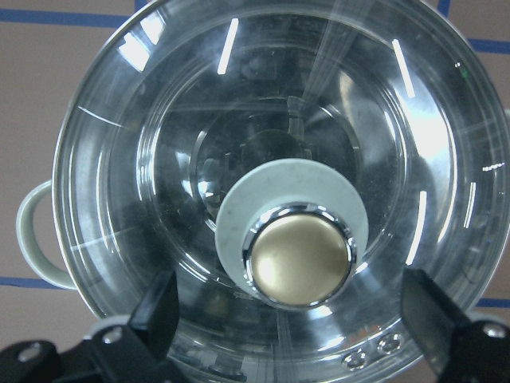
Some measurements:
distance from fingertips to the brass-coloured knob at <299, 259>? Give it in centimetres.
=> around 2.2 cm
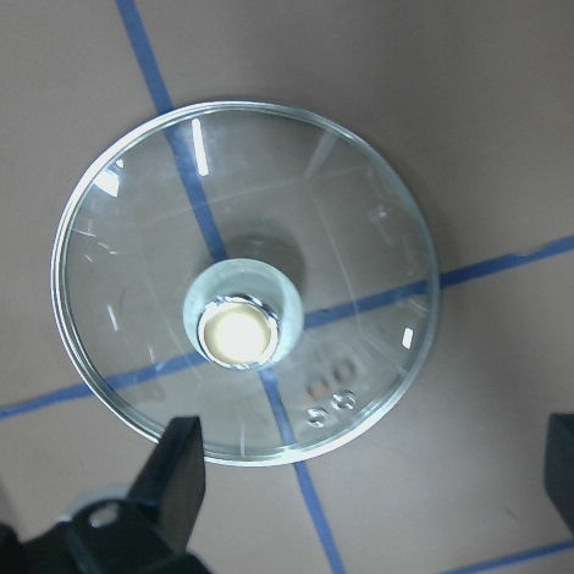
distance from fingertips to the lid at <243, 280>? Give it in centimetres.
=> around 16.9 cm
